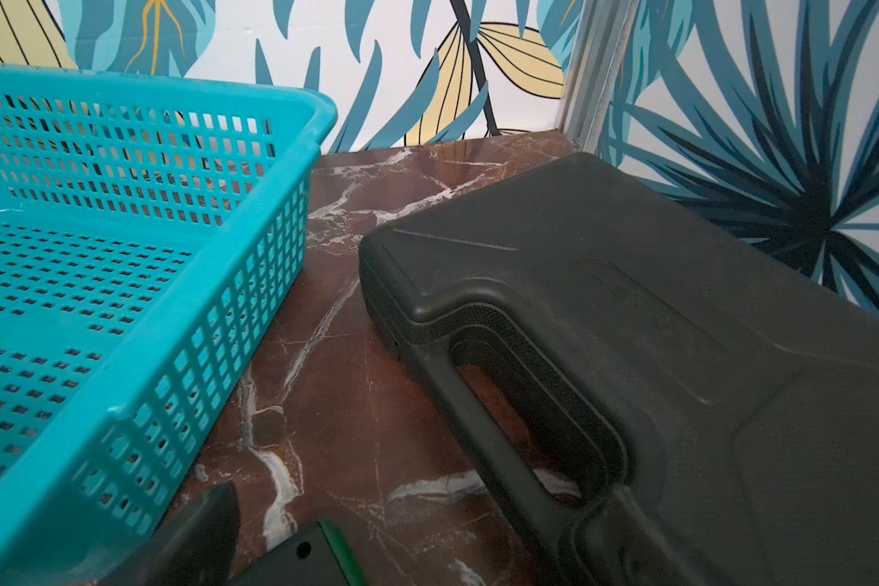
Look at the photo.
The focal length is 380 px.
What translation, sideways and vertical only, points the jaws at the teal basket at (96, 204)?
[A] 0.259 m right, 0.007 m up [B] 0.259 m left, 0.007 m up
-> B
Determine the axial distance between the fingertips and the black plastic carry case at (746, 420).
[A] 0.026 m [B] 0.042 m
-> B
How much further along its pointing direction must the tool tip go to reach the level of the teal basket?
[A] 0.156 m [B] 0.236 m
-> B
